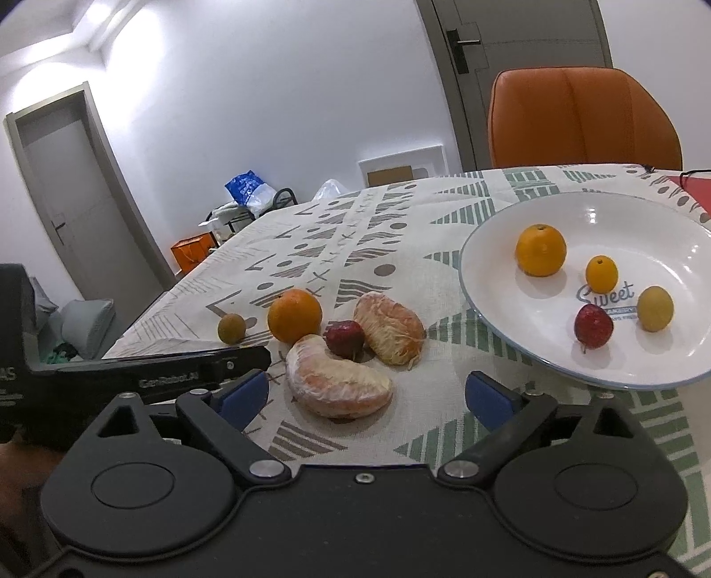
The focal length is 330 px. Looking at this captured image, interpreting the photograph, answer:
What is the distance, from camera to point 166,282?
250.7 cm

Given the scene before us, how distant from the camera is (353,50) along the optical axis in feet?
4.356

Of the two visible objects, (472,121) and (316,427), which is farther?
(472,121)

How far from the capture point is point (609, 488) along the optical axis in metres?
0.041

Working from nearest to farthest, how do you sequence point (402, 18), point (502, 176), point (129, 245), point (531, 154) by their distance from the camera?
1. point (502, 176)
2. point (531, 154)
3. point (402, 18)
4. point (129, 245)

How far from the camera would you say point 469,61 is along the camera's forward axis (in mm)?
1214

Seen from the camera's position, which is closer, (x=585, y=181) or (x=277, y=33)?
(x=585, y=181)

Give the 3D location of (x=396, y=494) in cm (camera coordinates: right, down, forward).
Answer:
(0.6, 3.5, 5.1)

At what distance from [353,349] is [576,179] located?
352 millimetres

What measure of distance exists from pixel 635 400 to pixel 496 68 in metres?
1.607

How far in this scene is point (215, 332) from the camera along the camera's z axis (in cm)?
30.0

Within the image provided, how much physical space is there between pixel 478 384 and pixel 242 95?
2060 mm

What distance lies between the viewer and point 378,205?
434 mm

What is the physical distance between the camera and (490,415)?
0.331 feet

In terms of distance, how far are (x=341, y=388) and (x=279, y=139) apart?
6.200 ft

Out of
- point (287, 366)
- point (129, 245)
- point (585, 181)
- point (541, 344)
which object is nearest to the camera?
point (541, 344)

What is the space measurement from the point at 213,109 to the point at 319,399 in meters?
2.151

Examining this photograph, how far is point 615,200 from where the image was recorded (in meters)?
0.212

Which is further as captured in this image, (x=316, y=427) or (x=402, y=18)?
(x=402, y=18)

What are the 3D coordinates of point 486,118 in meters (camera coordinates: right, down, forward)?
(0.585, -0.842, 1.362)

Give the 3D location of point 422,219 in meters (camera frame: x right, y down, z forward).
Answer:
(0.063, -0.081, 0.355)

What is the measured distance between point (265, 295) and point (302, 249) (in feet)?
0.322

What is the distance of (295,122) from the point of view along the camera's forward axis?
1.645 meters
